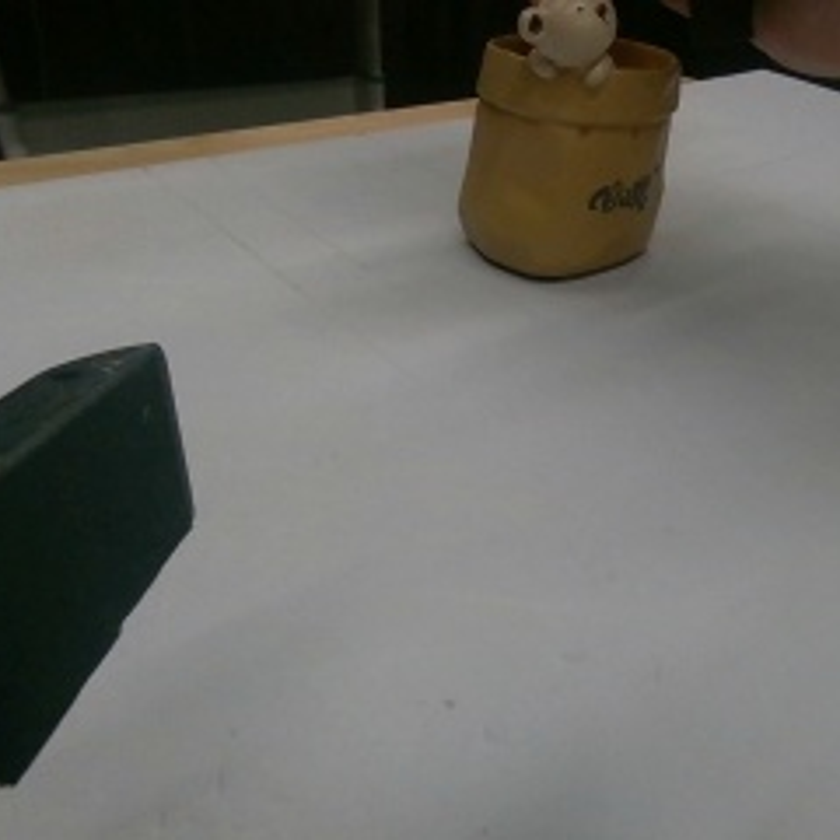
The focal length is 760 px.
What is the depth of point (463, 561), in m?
0.181
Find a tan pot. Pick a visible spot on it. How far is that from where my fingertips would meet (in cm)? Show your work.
Where the fingertips would meet: at (559, 387), depth ~ 10.8 cm
Tan pot: at (572, 159), depth ~ 27.7 cm
Ahead = object depth - fingertip depth = 27.7 - 10.8 = 16.9 cm
Right of the fingertips ~ 1.2 cm
Down from the fingertips ~ -9.1 cm
Straight-line distance = sqrt(ahead**2 + right**2 + down**2) = sqrt(16.9**2 + 1.2**2 + (-9.1)**2) = 19.2 cm
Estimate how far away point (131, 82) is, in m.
1.526
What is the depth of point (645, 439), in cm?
22.6
